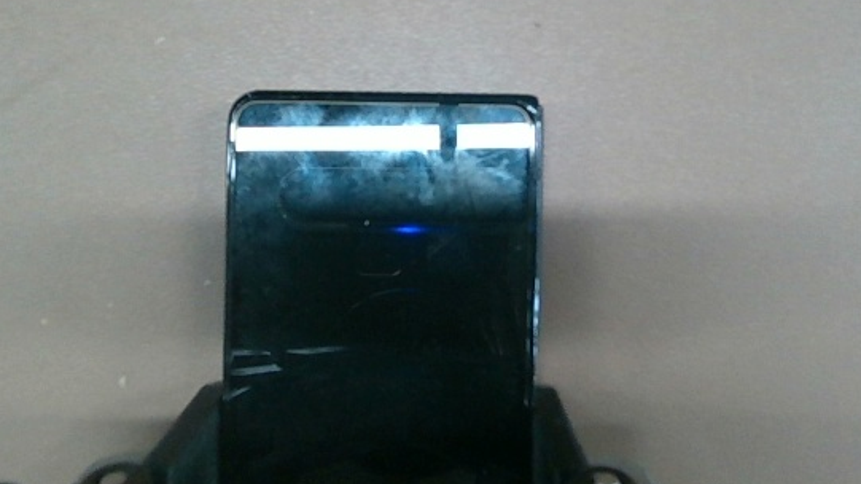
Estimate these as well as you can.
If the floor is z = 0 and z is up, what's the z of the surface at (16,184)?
0.0 inches
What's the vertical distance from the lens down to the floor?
5.8 inches
